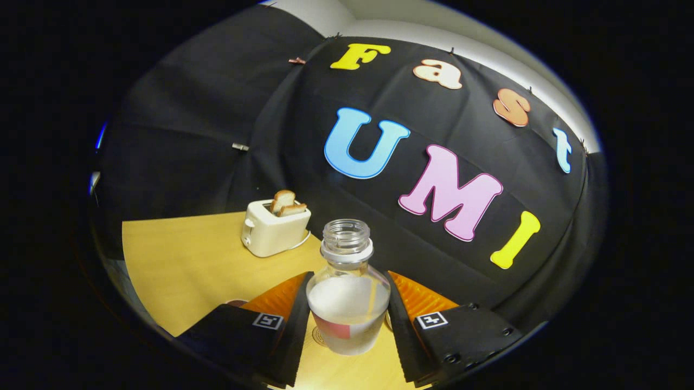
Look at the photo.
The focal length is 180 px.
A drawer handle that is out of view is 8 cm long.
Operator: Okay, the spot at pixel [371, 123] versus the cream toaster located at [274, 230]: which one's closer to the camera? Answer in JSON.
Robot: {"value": "cream toaster located at [274, 230]"}
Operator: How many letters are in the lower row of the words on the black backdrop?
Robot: There are three letters in the lower row.
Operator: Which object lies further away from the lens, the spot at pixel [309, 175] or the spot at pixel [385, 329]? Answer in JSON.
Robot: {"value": "spot at pixel [309, 175]"}
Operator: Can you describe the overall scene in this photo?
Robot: A gripper with two black and orange fingers is at a clear bottle above a light wood-coloured table, where a cream toaster with bread in it also sits. Behind the table hangs a black cloth decorated with large colourful letters.
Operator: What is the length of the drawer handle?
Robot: The drawer handle is 8 cm long.
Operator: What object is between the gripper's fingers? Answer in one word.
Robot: Bottle
